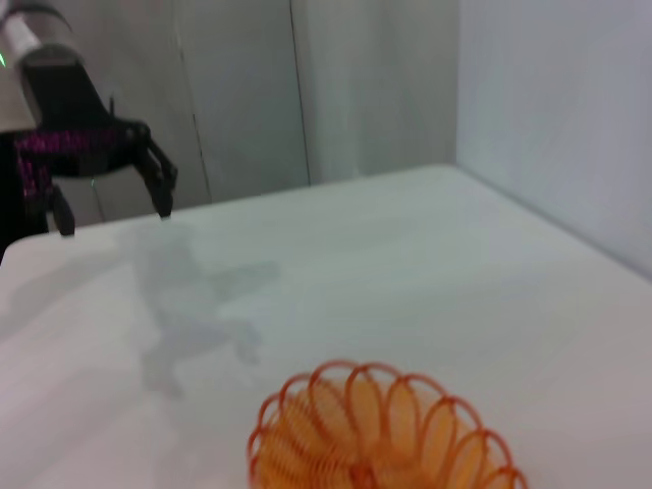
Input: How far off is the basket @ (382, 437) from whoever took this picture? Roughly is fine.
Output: 0.38 m
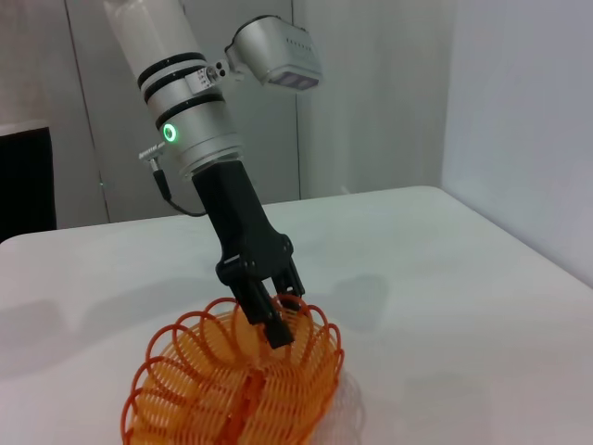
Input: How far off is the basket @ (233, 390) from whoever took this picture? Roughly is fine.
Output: 0.41 m
